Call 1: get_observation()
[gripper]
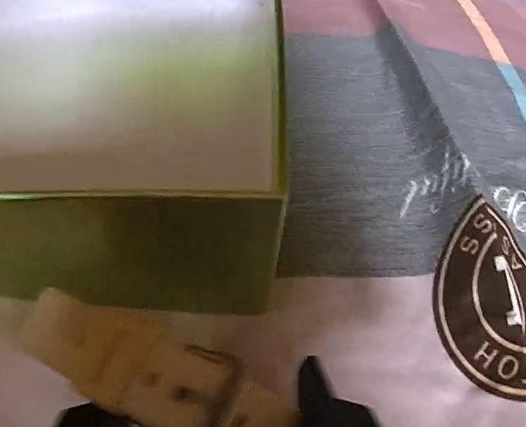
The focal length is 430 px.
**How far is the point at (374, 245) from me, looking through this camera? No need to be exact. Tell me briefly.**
Its depth is about 17cm.

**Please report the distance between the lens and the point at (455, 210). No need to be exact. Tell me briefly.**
Maybe 16cm.

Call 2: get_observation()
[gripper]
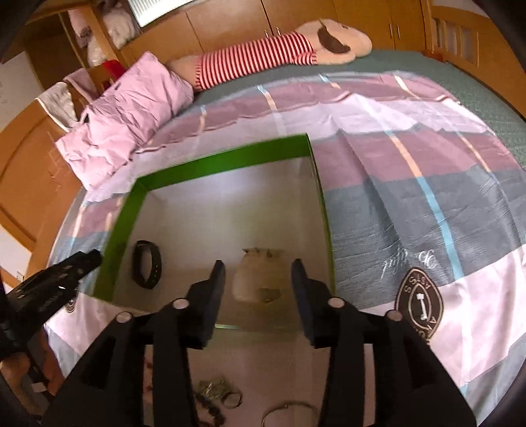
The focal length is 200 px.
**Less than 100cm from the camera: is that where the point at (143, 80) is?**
yep

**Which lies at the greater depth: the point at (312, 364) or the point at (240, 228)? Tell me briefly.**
The point at (240, 228).

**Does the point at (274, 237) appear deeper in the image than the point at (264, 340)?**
yep

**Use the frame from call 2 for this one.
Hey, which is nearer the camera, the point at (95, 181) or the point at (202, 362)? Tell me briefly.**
Going with the point at (202, 362).

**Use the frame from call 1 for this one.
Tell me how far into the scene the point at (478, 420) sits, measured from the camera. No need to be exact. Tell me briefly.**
Around 12cm.

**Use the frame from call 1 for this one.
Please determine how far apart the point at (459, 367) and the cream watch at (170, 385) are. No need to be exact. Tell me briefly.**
That's roughly 10cm.

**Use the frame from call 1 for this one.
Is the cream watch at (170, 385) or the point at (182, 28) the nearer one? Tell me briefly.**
The cream watch at (170, 385), I think.

